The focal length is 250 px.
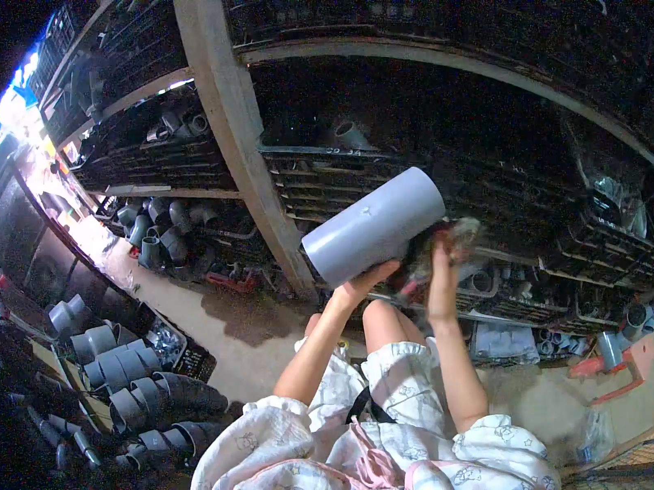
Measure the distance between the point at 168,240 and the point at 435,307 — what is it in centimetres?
81.8

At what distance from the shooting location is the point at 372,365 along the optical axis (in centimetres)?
50.2

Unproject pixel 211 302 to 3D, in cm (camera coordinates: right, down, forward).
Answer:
(-63.6, 30.4, 124.1)

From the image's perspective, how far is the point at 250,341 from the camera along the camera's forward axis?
1183mm

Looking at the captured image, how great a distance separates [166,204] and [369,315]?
73.3cm

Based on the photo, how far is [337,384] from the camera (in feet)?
1.617

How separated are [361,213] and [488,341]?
0.831 metres

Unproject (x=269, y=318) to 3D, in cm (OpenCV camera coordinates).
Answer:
(-28.4, 35.3, 116.4)

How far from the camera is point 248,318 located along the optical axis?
3.884 feet

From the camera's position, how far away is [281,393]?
0.319 m

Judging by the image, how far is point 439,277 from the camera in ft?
0.870

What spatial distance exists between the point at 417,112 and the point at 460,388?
478 millimetres

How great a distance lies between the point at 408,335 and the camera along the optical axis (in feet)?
1.837

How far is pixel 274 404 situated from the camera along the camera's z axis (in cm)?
28.4

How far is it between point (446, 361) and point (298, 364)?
0.668 ft

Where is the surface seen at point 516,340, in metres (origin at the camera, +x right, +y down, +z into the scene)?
(0.697, 0.368, 0.695)

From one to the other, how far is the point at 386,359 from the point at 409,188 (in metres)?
0.385

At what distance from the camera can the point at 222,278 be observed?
3.888 ft
